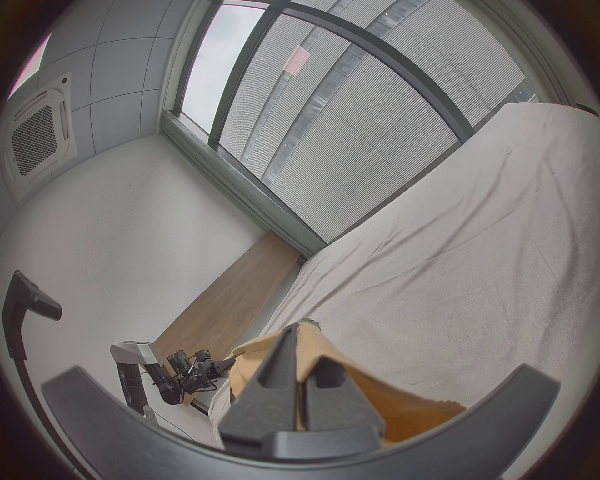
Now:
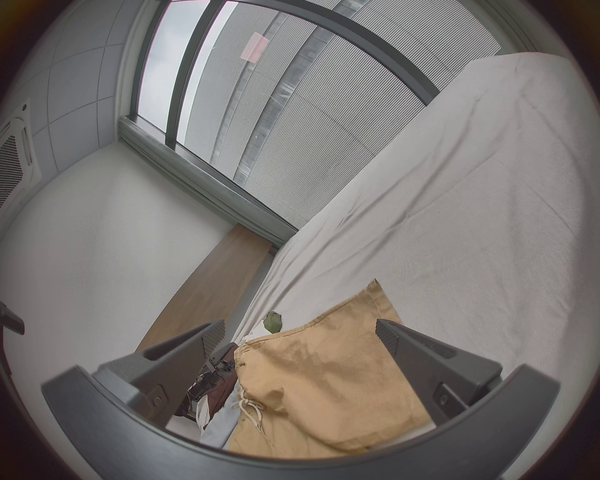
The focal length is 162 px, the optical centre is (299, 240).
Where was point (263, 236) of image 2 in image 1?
[293, 245]
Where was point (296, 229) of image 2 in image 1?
[325, 242]
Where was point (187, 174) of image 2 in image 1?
[227, 177]
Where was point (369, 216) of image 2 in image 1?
[409, 245]
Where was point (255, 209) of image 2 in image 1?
[289, 219]
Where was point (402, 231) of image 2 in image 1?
[439, 263]
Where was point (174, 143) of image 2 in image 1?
[216, 145]
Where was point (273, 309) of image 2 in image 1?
[307, 316]
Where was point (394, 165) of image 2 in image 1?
[431, 201]
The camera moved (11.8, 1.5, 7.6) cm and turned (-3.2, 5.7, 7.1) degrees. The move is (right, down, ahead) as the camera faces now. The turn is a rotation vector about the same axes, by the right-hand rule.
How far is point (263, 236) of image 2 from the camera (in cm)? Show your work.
Match in image 1: (293, 245)
Lens distortion: small
Corrected for the turn = (293, 245) rotated by (3.2, -5.7, -7.1) degrees = (277, 238)
Disparity in x = 277 - 263 = 14 px
Pixels from centre = 277 - 299 = -22 px
Depth = (focal length × move right - pixels from centre × move ahead) / disparity = (162 × 11.8 - (-22) × 7.6) / 14 = (1911.6 - (-167.2)) / 14 = 2078.8 / 14 = 148.5 cm
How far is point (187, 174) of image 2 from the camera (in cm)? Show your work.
Match in image 1: (227, 177)
Lens distortion: too large to triangulate
Depth by eye ≈ 119.6 cm
